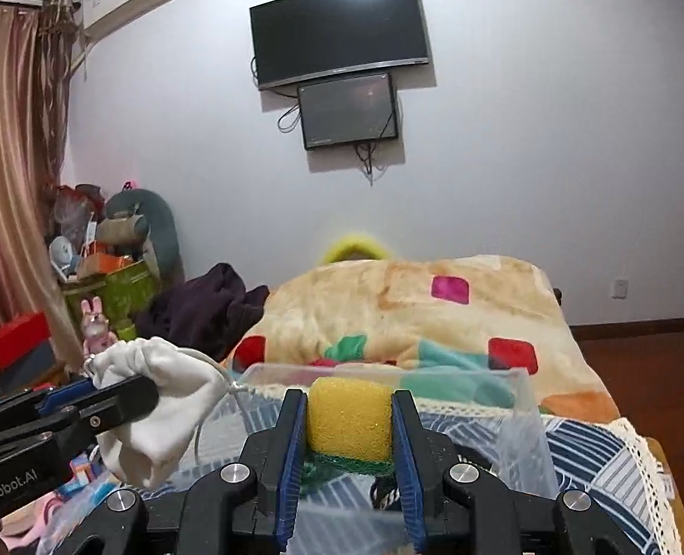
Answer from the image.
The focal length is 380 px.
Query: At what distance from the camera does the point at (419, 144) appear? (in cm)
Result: 147.8 cm
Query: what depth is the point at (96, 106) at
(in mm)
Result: 1691 mm
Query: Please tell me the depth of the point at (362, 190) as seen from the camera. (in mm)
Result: 1586 mm
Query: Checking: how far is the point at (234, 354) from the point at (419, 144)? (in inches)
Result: 45.3 in
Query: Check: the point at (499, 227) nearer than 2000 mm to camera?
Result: yes
